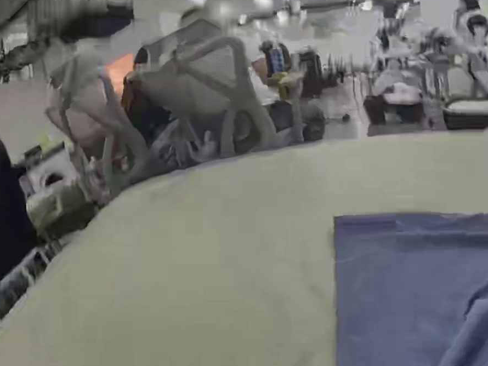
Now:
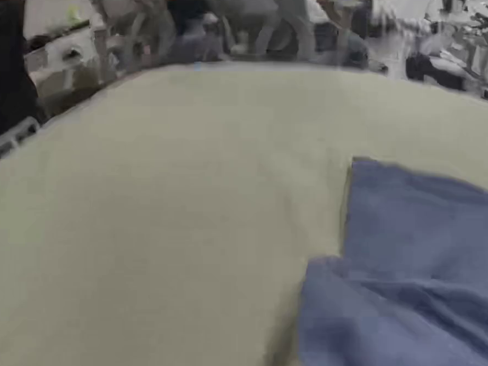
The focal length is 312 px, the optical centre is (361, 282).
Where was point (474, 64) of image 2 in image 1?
[428, 86]
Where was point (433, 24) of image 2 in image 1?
[379, 61]
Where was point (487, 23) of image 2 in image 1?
[425, 47]
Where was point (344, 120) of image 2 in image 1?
[311, 206]
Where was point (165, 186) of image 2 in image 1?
[181, 309]
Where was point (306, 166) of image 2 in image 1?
[288, 265]
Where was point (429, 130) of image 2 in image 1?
[386, 191]
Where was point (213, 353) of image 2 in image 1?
out of view
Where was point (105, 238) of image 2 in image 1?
[147, 364]
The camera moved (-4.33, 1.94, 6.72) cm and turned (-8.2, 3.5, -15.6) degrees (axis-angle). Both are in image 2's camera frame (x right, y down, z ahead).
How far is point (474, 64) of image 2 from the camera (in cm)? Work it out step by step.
Same point in image 1: (428, 86)
Lens distortion: too large to triangulate
Depth by eye ~ 307.6 cm
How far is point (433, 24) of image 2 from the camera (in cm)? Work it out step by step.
Same point in image 1: (379, 61)
Lens distortion: too large to triangulate
Depth by eye ~ 271.9 cm
